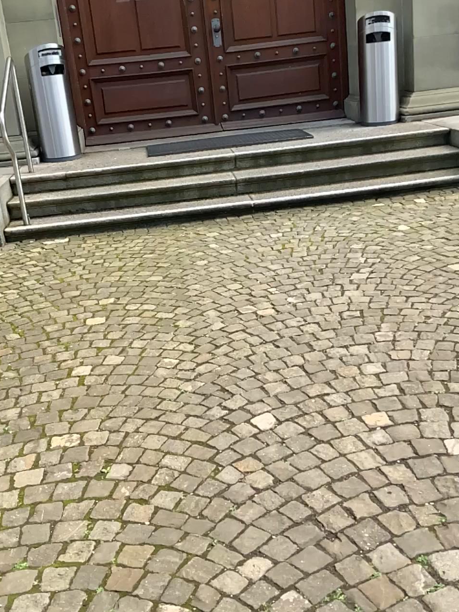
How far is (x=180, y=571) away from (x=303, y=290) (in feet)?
7.48

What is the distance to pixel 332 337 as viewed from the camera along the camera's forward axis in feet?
11.7

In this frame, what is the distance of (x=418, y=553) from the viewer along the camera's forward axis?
2104 mm

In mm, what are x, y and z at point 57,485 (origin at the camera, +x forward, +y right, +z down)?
(2612, -574, 598)

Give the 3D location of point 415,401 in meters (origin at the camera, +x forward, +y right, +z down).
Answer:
(2.89, 0.69, 0.36)

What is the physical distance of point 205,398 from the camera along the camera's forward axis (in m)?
3.12

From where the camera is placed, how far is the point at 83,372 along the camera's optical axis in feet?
11.4

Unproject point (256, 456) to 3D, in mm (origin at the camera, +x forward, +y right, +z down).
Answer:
(2667, 92, 514)

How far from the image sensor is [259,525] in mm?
2307

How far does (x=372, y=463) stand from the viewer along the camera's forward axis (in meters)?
2.54

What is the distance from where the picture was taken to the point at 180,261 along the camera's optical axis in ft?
16.3

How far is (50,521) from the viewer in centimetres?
243

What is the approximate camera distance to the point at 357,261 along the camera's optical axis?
4.58m
